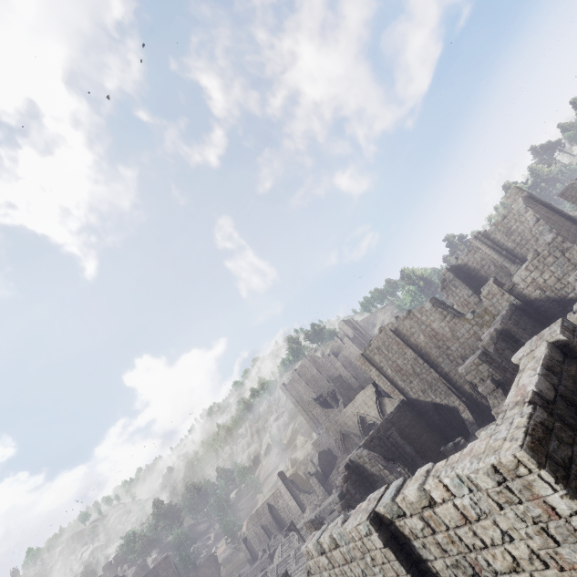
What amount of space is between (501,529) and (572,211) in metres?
60.4

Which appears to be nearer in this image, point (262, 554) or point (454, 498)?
point (454, 498)

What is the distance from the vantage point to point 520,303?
20539 millimetres

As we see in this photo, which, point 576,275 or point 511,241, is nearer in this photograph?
point 576,275

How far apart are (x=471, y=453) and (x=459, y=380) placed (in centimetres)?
2343

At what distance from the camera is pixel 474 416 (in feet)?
79.8

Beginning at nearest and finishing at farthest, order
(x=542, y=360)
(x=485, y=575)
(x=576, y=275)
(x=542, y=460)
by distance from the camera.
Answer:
(x=542, y=460) < (x=485, y=575) < (x=542, y=360) < (x=576, y=275)

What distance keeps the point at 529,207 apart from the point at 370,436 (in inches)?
892

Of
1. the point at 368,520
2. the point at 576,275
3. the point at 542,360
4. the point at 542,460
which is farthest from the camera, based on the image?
the point at 576,275

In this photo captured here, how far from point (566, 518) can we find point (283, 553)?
146 feet

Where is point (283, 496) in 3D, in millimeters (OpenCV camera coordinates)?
(-714, 29993, 41954)

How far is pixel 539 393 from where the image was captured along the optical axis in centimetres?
593

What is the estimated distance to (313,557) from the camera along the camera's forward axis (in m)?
10.9

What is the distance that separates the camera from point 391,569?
7390 millimetres

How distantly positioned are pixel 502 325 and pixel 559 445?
14973 millimetres

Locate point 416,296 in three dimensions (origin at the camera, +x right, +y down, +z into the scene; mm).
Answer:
(28578, 1969, 64967)

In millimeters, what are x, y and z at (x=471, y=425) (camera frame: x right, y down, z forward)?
(15127, 11309, 23959)

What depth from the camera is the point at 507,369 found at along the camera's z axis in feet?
46.5

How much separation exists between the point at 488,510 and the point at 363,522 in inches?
137

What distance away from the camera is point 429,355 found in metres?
26.8

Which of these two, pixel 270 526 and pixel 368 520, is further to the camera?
pixel 270 526

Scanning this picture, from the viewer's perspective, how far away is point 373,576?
8.62 meters

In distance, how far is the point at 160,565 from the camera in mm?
46635
